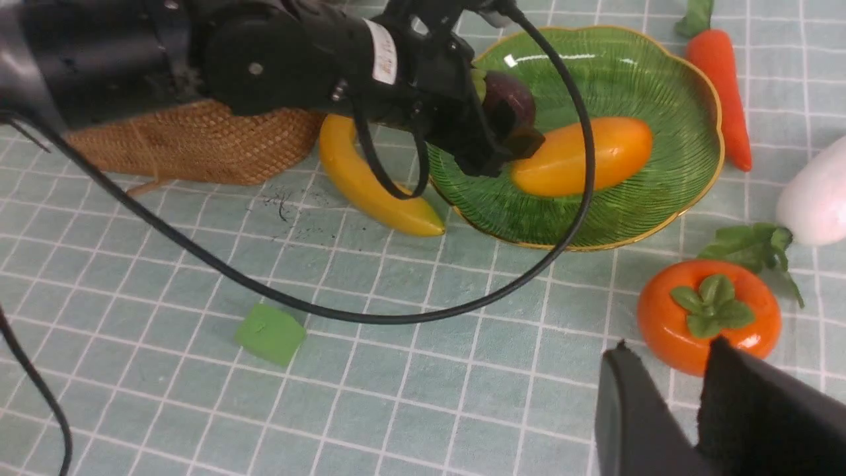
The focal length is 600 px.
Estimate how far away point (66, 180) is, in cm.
64.9
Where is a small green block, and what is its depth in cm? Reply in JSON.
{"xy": [271, 334], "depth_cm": 46.9}
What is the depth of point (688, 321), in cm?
38.9
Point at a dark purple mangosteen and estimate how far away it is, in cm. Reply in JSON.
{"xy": [509, 96], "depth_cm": 42.6}
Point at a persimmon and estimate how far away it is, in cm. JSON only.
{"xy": [707, 315], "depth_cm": 39.5}
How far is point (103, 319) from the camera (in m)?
0.546
